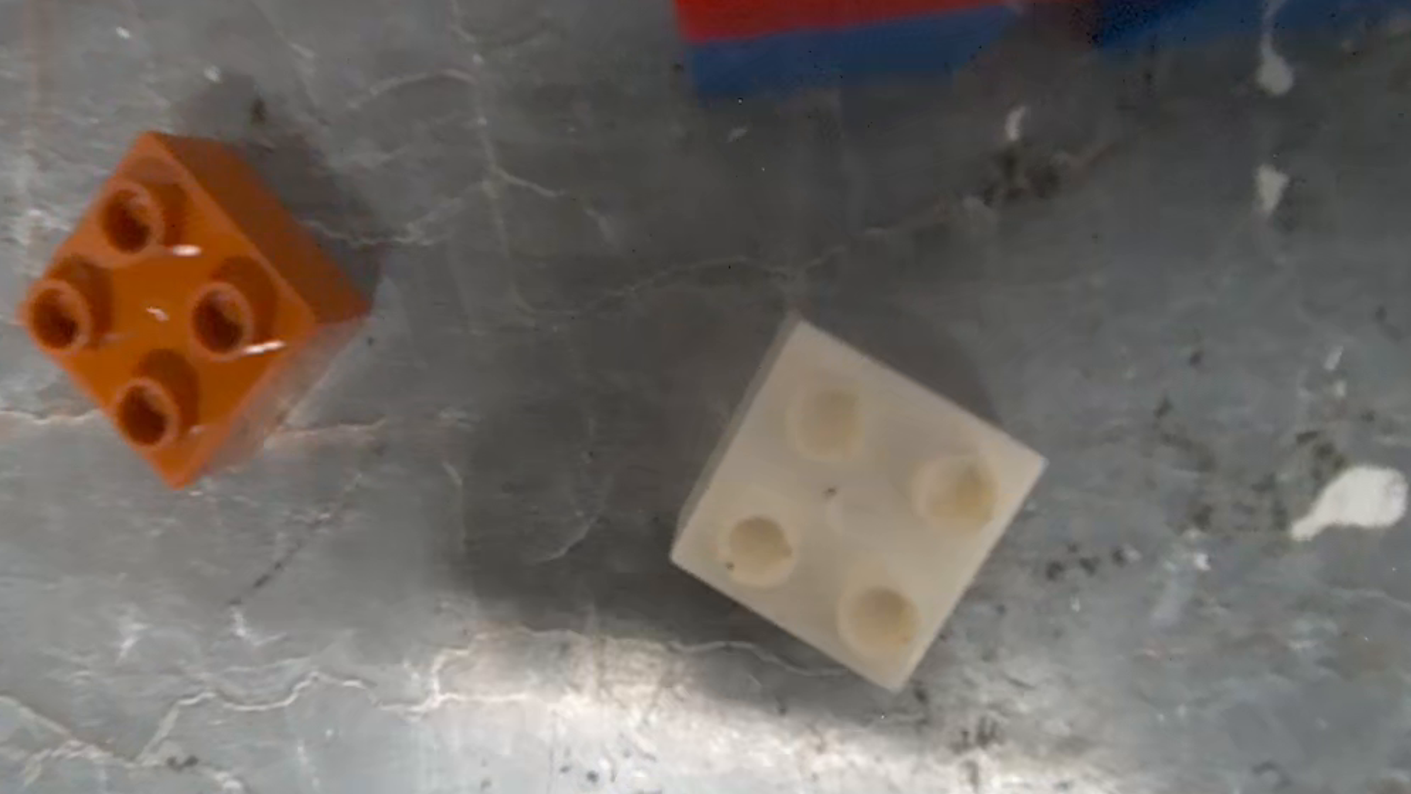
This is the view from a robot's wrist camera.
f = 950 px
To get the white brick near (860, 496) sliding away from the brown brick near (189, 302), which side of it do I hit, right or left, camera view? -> Left
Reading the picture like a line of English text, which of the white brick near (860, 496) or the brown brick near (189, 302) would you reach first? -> The brown brick
